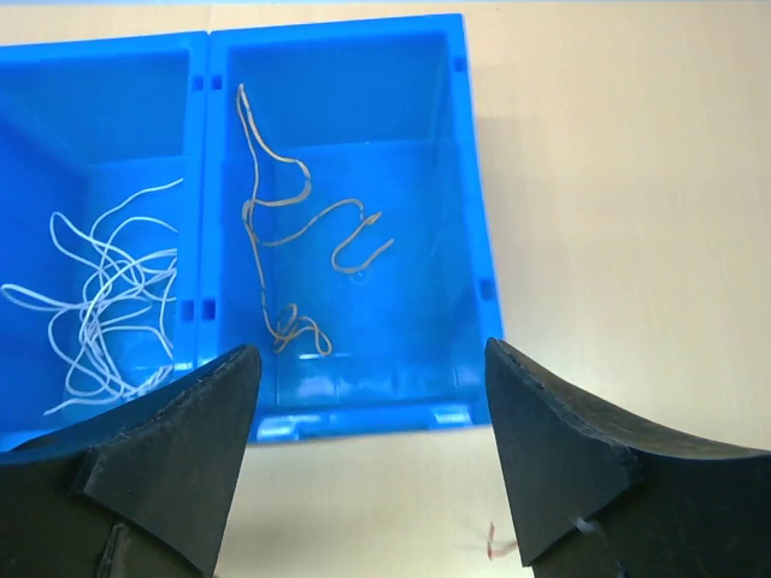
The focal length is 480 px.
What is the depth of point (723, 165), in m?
0.378
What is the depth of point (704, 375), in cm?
33.4
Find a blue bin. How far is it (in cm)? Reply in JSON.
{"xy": [365, 101], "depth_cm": 33.4}
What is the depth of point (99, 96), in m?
0.305
